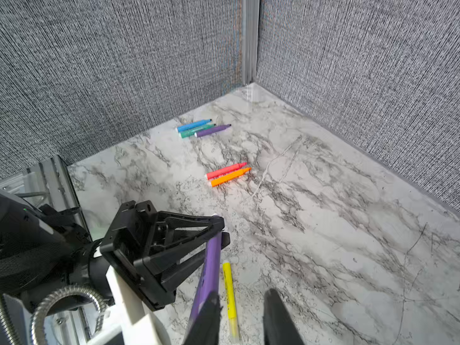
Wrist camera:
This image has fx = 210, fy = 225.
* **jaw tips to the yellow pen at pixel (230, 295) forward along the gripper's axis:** 0.202 m.
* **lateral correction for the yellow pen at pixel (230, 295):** Left.
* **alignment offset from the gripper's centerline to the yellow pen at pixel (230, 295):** 0.028 m to the left / 0.260 m down.
